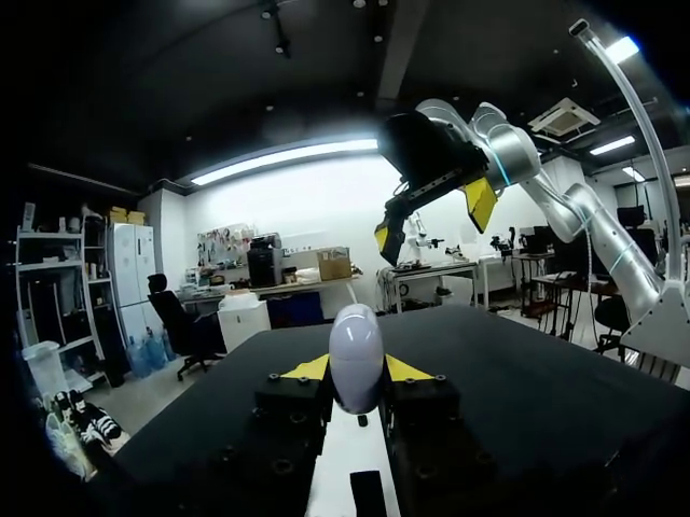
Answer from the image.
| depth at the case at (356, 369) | 0.08 m |
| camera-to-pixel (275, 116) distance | 2.45 m |
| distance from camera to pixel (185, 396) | 0.26 m |
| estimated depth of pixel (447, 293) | 2.93 m |
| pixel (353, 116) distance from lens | 2.67 m |
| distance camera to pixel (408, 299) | 2.96 m |
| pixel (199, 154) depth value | 2.53 m |
